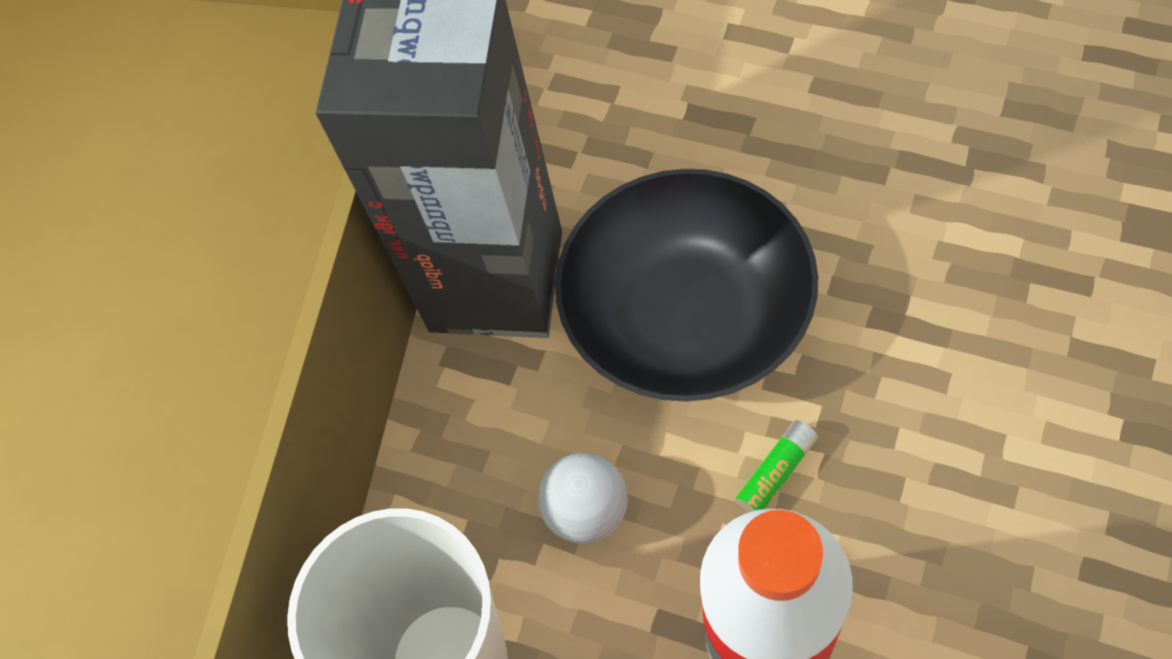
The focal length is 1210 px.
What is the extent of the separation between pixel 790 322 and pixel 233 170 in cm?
33.4

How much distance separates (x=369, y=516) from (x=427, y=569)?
6.1 centimetres

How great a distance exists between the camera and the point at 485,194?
512 millimetres

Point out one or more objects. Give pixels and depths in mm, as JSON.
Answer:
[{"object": "battery", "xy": [776, 467], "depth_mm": 582}, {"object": "box", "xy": [447, 159], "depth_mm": 491}]

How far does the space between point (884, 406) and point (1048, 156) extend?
17.5 cm

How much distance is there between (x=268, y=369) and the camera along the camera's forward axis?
64.7cm

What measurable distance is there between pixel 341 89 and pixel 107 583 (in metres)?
0.294

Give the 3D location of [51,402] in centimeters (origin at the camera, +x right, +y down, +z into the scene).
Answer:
(-28.7, 3.9, 65.2)

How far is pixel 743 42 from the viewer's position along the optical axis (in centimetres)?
71.0

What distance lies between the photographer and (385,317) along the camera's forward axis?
1.998 feet

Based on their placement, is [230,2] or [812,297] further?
[230,2]

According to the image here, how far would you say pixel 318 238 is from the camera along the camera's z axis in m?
0.679

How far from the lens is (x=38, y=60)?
0.758 m

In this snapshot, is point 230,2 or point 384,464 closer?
point 384,464

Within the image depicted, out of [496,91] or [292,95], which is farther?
[292,95]

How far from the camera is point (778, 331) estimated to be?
0.611 m

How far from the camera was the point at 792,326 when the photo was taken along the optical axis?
23.75 inches

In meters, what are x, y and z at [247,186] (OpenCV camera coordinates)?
(-0.195, -0.083, 0.700)
